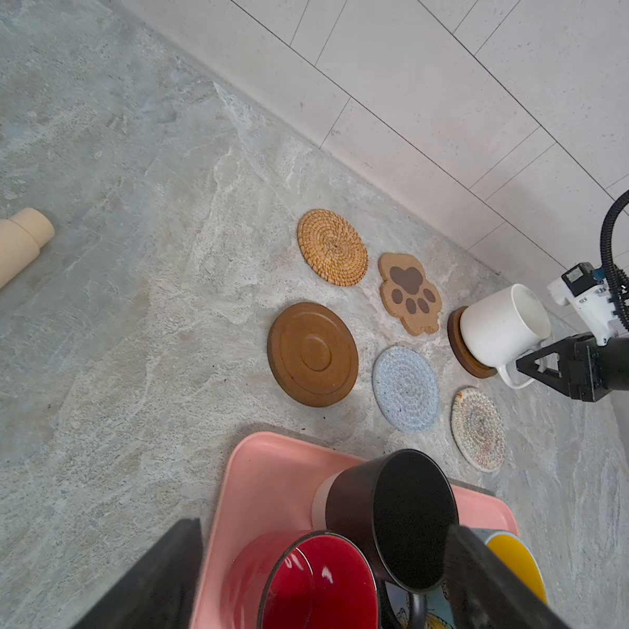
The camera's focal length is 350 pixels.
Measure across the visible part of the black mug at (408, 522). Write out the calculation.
Actual size ≈ 8.8 cm
Endpoints: (368, 560), (449, 484)
Size in pixels = √((449 - 368)² + (560 - 484)²) = 111 px
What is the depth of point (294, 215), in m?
0.453
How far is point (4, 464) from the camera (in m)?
0.233
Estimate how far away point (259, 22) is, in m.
0.440
